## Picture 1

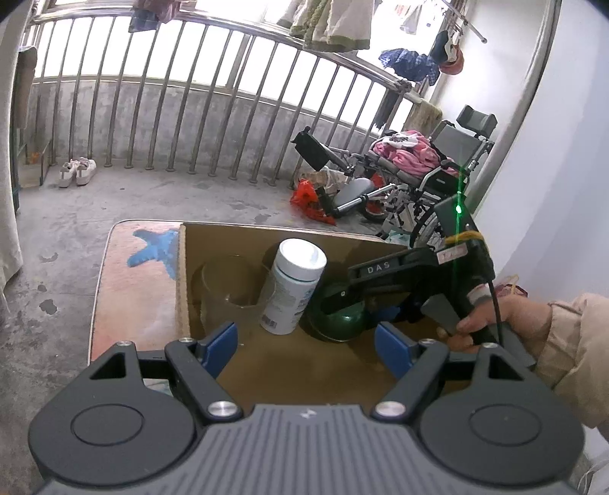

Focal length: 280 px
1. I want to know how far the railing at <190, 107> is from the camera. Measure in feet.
4.8 feet
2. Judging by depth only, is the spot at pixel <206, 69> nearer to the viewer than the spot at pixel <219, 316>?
no
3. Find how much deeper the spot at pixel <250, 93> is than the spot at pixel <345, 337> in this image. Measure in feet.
4.0 feet
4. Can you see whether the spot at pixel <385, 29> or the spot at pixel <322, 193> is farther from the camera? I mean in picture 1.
the spot at pixel <385, 29>
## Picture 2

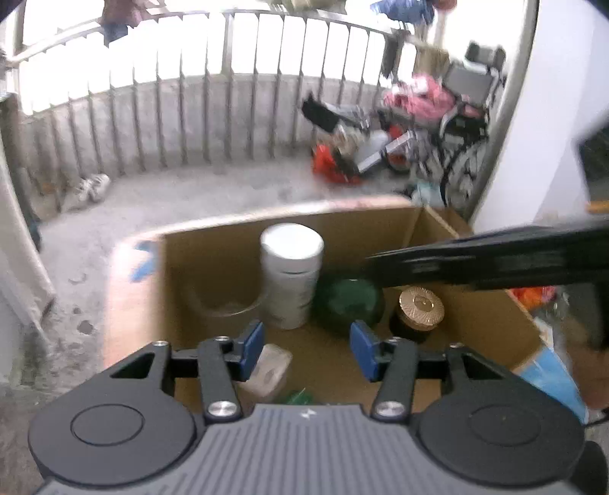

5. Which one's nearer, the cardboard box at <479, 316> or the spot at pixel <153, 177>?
the cardboard box at <479, 316>
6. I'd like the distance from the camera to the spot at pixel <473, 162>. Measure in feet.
4.3 feet
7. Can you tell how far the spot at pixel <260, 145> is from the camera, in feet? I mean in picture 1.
5.8 feet
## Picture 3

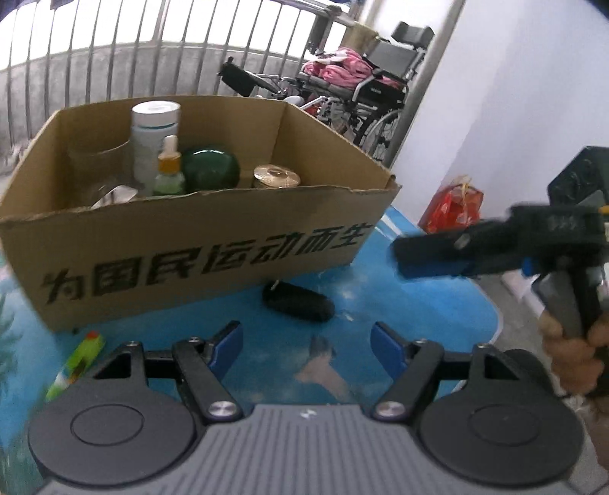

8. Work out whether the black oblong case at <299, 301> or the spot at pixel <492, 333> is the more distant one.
the spot at pixel <492, 333>
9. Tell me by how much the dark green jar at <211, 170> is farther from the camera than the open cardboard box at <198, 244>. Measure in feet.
0.4 feet
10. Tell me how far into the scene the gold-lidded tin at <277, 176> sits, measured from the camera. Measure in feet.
1.0 feet
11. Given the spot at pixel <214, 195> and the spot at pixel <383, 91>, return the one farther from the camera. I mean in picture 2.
the spot at pixel <383, 91>
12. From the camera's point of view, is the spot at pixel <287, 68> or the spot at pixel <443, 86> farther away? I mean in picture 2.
the spot at pixel <287, 68>
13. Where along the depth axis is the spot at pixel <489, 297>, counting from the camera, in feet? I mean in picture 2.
0.8 feet
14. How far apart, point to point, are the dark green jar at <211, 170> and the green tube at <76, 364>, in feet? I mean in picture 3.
0.7 feet
